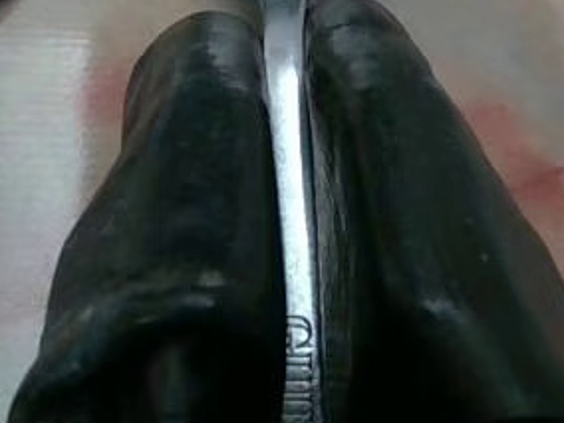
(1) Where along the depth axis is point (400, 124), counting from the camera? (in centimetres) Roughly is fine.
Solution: roughly 7 cm
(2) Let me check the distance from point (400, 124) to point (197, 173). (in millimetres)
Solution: roughly 19 mm
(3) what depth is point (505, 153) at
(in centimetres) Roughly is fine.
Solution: roughly 12 cm
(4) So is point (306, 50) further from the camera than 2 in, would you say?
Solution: yep
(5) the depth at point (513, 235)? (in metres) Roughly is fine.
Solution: roughly 0.06 m
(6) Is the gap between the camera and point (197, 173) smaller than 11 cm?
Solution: yep
